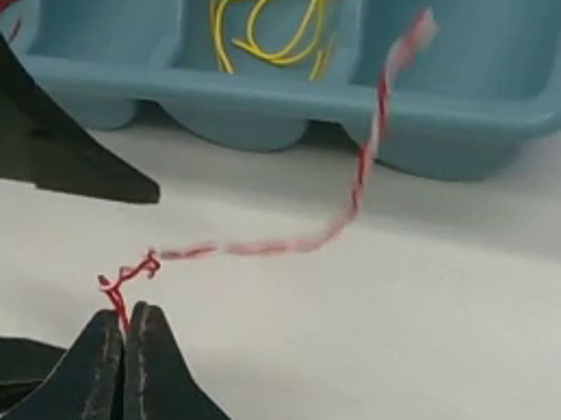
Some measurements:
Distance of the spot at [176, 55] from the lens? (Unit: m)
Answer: 0.55
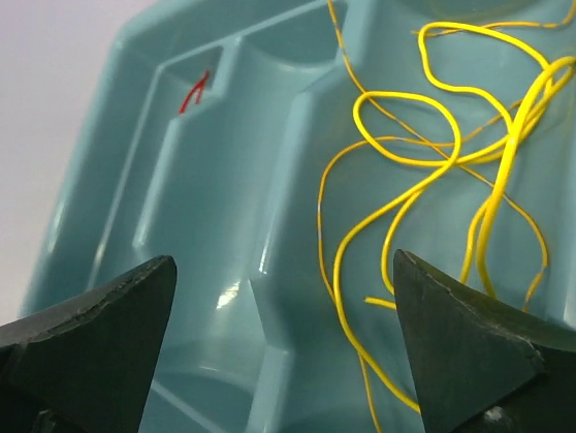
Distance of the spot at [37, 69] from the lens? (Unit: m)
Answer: 0.44
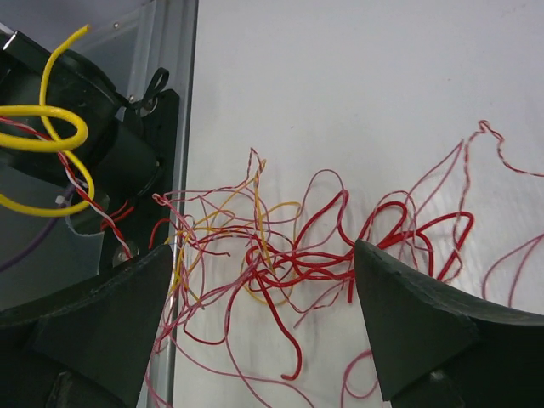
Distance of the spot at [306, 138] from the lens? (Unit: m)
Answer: 0.28
